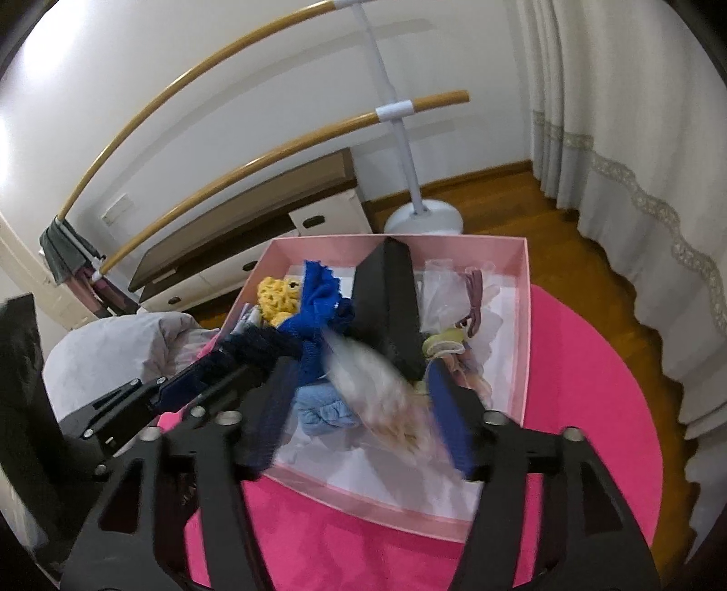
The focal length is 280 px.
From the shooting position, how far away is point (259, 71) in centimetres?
87.1

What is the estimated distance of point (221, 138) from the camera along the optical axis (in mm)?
1086

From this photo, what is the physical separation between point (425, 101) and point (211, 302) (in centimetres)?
155.0

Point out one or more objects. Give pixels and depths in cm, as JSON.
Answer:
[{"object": "black divider", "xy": [391, 296], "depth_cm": 21.8}]

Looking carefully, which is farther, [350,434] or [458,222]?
[458,222]

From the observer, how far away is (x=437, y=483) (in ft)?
0.551

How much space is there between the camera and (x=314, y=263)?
22.8cm

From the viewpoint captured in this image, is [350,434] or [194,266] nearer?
[350,434]

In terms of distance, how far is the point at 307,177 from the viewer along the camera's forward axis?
1145 millimetres

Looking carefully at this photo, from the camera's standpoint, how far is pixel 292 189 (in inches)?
44.23

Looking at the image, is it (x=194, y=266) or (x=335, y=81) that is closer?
(x=335, y=81)

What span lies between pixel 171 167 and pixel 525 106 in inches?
75.98

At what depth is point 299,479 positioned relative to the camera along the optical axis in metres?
0.189

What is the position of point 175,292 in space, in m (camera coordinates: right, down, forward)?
(-1.037, -0.010, 1.336)

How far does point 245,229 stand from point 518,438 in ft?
4.039

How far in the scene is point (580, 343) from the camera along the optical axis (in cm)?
18.7

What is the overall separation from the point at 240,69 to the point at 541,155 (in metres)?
1.508

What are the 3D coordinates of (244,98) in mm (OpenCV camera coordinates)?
(-520, -883, 962)
